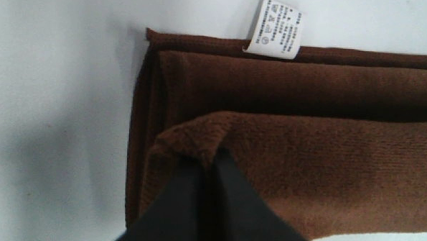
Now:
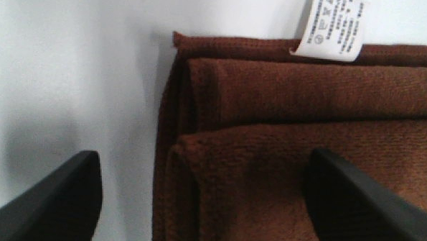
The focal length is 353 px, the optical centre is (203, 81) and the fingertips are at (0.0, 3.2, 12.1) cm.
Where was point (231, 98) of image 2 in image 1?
[193, 83]
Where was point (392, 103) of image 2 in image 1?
[324, 91]
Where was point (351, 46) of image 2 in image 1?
[291, 47]
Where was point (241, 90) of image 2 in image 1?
[201, 76]
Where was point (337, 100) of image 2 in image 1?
[280, 87]
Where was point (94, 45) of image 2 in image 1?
[80, 37]
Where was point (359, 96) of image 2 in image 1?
[297, 84]
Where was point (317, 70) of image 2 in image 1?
[263, 63]
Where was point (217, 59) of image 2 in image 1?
[182, 52]
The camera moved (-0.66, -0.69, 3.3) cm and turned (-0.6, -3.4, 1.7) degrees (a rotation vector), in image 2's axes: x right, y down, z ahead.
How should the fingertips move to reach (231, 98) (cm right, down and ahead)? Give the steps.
Match in image 1: (193, 83)
Lens distortion: small
With the camera's turn undone = (193, 83) rotated by (0.6, 3.4, -1.7) degrees = (214, 79)
Parallax in y = 79 - 98 = -19 px
Pixels from centre = 79 - 81 = -2 px
Depth = (focal length × move down - pixels from centre × move ahead) / parallax = (353 × (-0.69) - (-2) × 3.3) / (-19) = (-243.57 - (-6.6)) / (-19) = -236.97 / (-19) = 12.5 cm
Right of the camera = (x - centre x) × depth / focal length = (231 - 203) × 12.5 / 353 = 1.0 cm
Down from the camera = (y - centre y) × depth / focal length = (98 - 81) × 12.5 / 353 = 0.6 cm
From the fingertips = (right, down, depth) - fingertips = (1.0, 0.6, 12.5) - (0.0, 3.2, 12.1) = (1.0, -2.6, 0.4) cm
Between the fingers? no
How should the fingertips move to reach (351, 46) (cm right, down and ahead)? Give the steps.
Match in image 1: (291, 47)
Lens distortion: small
With the camera's turn undone = (291, 47) rotated by (0.6, 3.4, -1.7) degrees = (313, 40)
Parallax in x = 313 - 351 = -38 px
Pixels from centre = 313 - 203 = 110 px
Depth = (focal length × move right - pixels from centre × move ahead) / parallax = (353 × (-0.66) - 110 × 3.3) / (-38) = (-232.98 - 363) / (-38) = -595.98 / (-38) = 15.7 cm
Right of the camera = (x - centre x) × depth / focal length = (351 - 203) × 15.7 / 353 = 6.6 cm
Down from the camera = (y - centre y) × depth / focal length = (46 - 81) × 15.7 / 353 = -1.6 cm
From the fingertips = (right, down, depth) - fingertips = (6.6, -1.6, 15.7) - (0.0, 3.2, 12.1) = (6.6, -4.8, 3.6) cm
Between the fingers? no
